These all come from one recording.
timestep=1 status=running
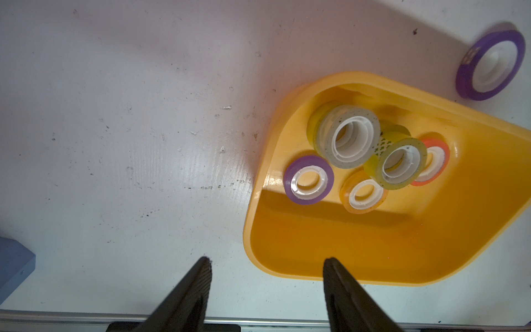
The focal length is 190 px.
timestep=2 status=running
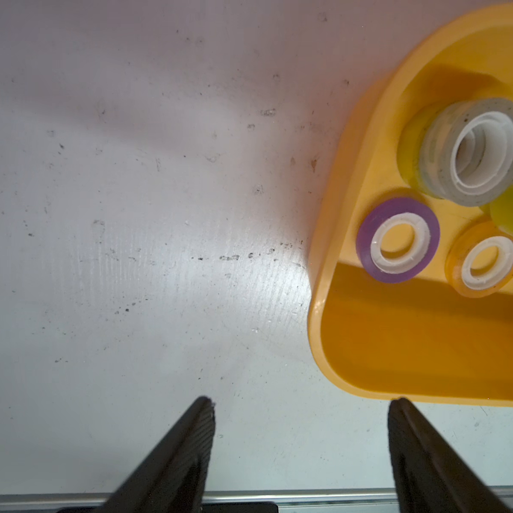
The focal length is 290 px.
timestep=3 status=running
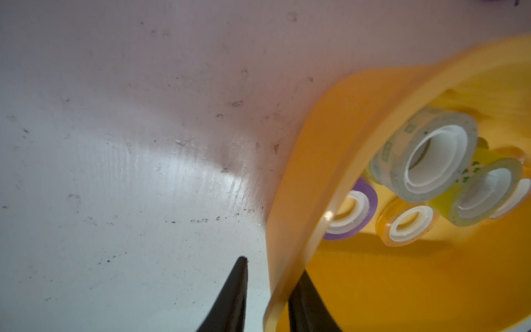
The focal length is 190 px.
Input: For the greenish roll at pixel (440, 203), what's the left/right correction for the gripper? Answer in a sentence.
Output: The side offset from the fingertips to the greenish roll at pixel (440, 203) works out to 11.3 cm right.
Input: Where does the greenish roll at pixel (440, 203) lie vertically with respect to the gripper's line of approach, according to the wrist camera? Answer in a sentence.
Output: From the hand camera's perspective, the greenish roll at pixel (440, 203) is offset from the gripper centerline by 1.3 cm up.
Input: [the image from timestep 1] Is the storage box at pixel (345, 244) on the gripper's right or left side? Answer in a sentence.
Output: Compared with the jaws, the storage box at pixel (345, 244) is off to the right.
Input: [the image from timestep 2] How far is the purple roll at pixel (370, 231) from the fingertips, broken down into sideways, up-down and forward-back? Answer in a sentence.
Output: For the jaws to reach the purple roll at pixel (370, 231), they need to travel 4.5 cm right, 1.9 cm up and 10.2 cm forward.
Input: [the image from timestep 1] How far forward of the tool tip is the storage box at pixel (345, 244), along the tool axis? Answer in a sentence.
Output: Along where the gripper points, the separation between its tips and the storage box at pixel (345, 244) is 9.2 cm.
